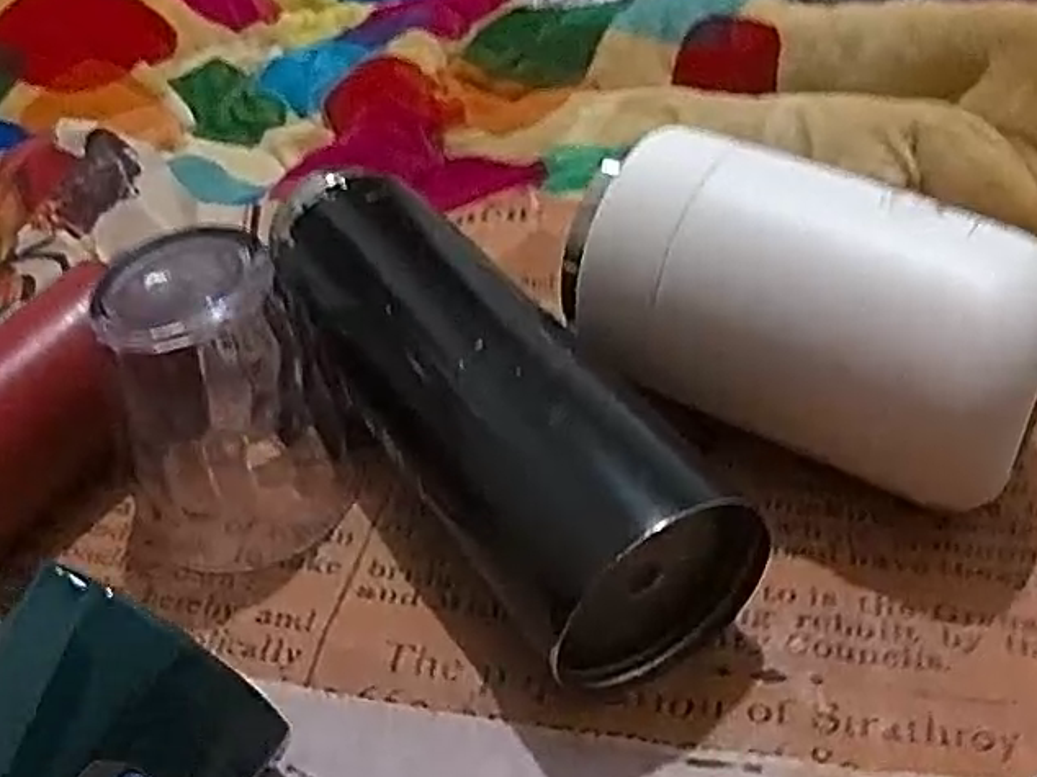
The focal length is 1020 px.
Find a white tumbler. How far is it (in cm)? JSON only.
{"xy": [879, 331], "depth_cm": 24.9}
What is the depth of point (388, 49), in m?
0.737
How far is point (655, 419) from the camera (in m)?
0.243
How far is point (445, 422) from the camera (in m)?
0.250
